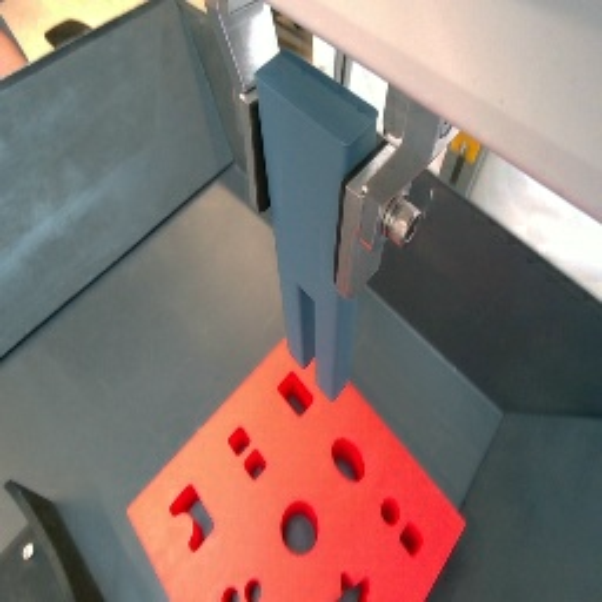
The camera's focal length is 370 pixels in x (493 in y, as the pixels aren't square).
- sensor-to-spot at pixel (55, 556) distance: 324 mm.
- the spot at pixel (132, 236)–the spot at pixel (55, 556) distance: 323 mm.
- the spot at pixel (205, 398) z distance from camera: 447 mm.
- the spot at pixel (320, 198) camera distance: 126 mm.
